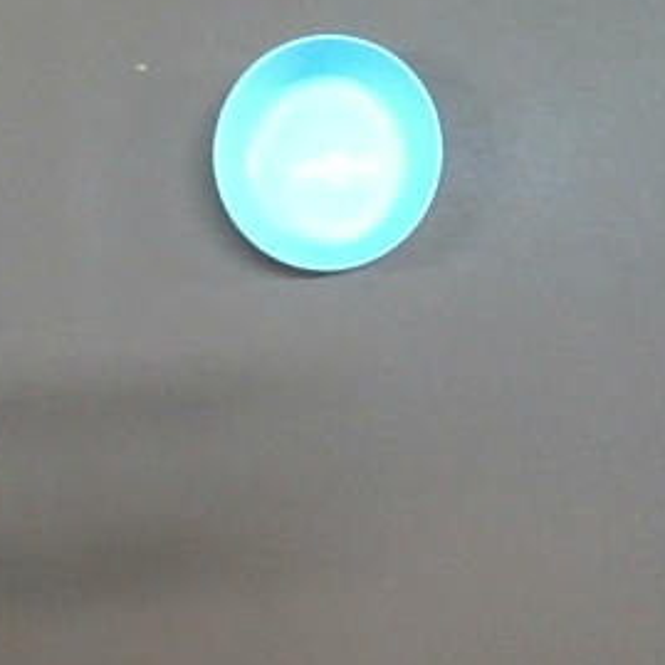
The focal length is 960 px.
The real width of the blue bowl is roughly 4.9 inches.
Measured from the camera, the blue bowl is 21.1 inches away.
